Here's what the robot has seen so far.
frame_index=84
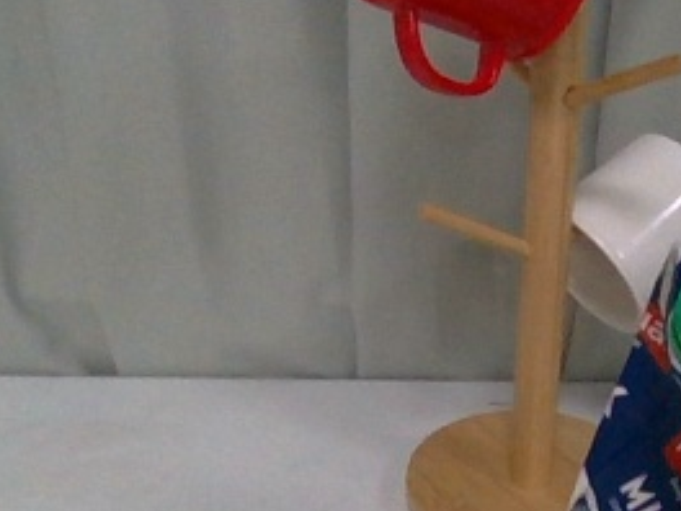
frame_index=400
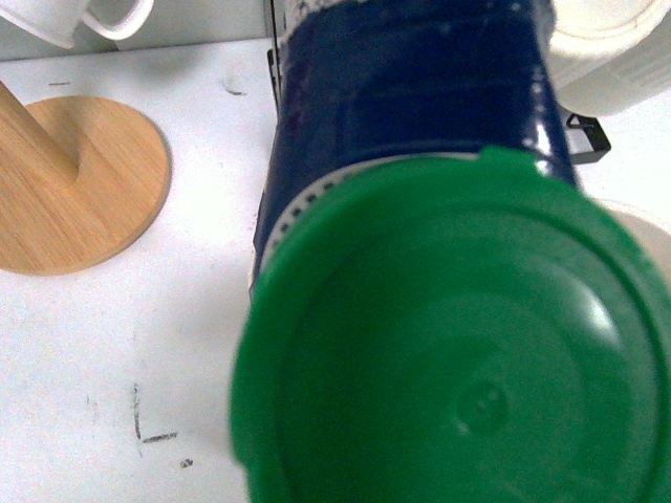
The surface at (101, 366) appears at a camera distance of 0.23 m.
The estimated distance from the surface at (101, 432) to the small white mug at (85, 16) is 0.20 m.
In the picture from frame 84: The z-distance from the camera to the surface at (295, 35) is 0.51 m.
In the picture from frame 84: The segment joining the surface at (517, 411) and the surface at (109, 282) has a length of 0.24 m.
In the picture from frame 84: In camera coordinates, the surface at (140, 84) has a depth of 0.52 m.
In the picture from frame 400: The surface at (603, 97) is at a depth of 0.22 m.
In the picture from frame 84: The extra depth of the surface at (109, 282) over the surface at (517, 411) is 0.10 m.
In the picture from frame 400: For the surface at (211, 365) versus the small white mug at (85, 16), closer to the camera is the small white mug at (85, 16).
